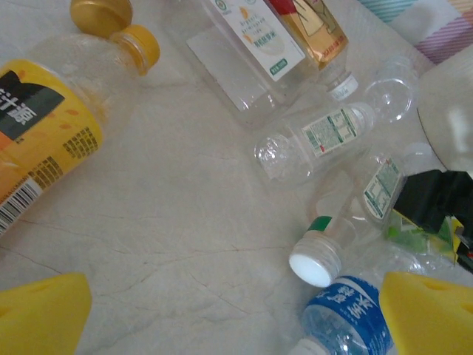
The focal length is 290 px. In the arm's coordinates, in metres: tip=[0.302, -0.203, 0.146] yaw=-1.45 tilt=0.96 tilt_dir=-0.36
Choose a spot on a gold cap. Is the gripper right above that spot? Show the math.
Gold cap: at (97, 18)
Where the gripper would land: (130, 288)
Offset right in the image ≈ -0.051 m
Offset up in the image ≈ 0.174 m
Image right, in the arm's axes = (cos(yaw), sin(yaw)) = (cos(-1.45), sin(-1.45)) = (0.121, -0.993)
Image up, in the arm's axes = (-sin(yaw), cos(yaw)) = (0.993, 0.121)
Move = offset right × image right + offset up × image up = -0.051 × (0.121, -0.993) + 0.174 × (0.993, 0.121) = (0.167, 0.072) m
Goal = tip + move = (0.302, -0.203) + (0.167, 0.072) = (0.469, -0.131) m
Distance to move = √(0.167² + 0.072²) = 0.182 m
Lined up (within 0.02 m)? 0.182 ≥ 0.02, so no
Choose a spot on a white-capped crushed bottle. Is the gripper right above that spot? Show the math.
White-capped crushed bottle: at (237, 44)
Where the gripper would land: (130, 288)
Offset right in the image ≈ 0.050 m
Offset up in the image ≈ 0.185 m
Image right, in the arm's axes = (cos(yaw), sin(yaw)) = (cos(-1.45), sin(-1.45)) = (0.121, -0.993)
Image up, in the arm's axes = (-sin(yaw), cos(yaw)) = (0.993, 0.121)
Move = offset right × image right + offset up × image up = 0.050 × (0.121, -0.993) + 0.185 × (0.993, 0.121) = (0.190, -0.027) m
Goal = tip + move = (0.302, -0.203) + (0.190, -0.027) = (0.492, -0.230) m
Distance to move = √(0.190² + (-0.027)²) = 0.192 m
Lined up (within 0.02 m)? 0.192 ≥ 0.02, so no
